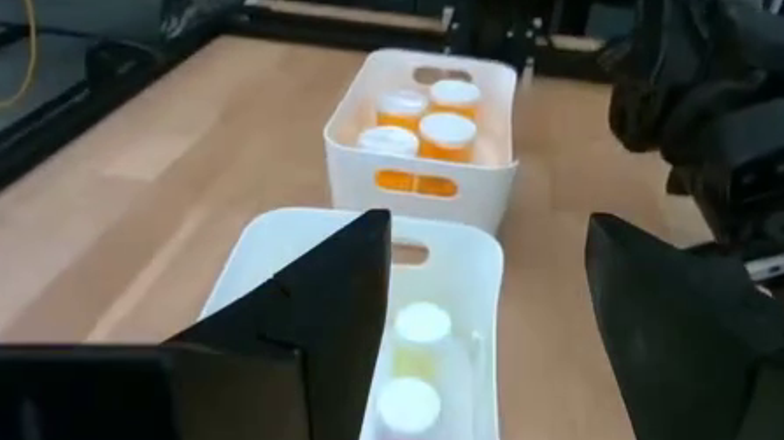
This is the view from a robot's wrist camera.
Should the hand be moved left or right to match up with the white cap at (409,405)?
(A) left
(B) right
A

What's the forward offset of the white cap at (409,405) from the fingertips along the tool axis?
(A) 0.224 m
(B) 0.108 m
B

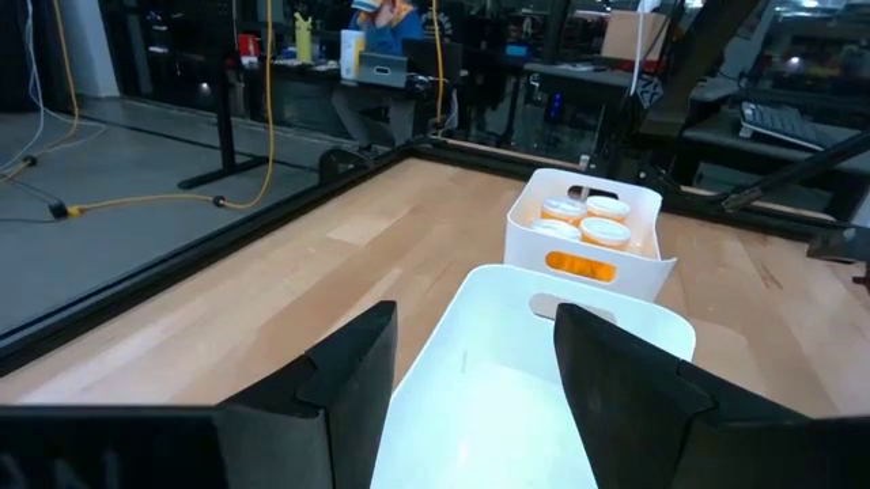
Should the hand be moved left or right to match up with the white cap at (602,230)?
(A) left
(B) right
B

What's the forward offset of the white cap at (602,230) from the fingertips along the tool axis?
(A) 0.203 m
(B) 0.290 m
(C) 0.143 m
B

